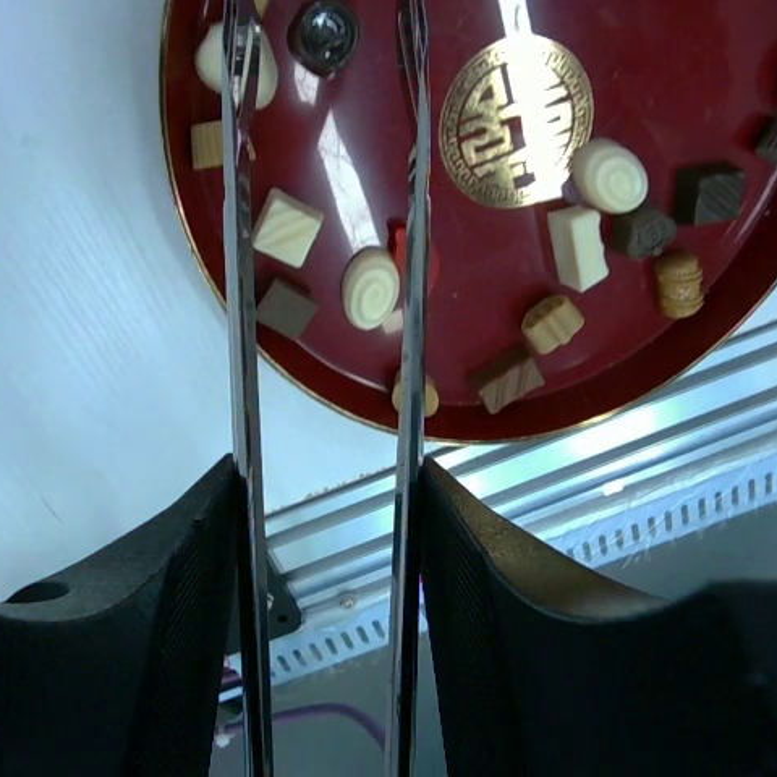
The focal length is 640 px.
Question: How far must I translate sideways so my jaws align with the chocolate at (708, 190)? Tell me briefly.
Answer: 17.3cm right, approximately.

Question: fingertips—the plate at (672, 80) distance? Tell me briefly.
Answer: 25.2cm in a straight line.

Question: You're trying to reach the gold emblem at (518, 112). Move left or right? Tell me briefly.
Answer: Right, I think.

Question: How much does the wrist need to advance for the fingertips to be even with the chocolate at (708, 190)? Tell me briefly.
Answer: It's 17.2cm.

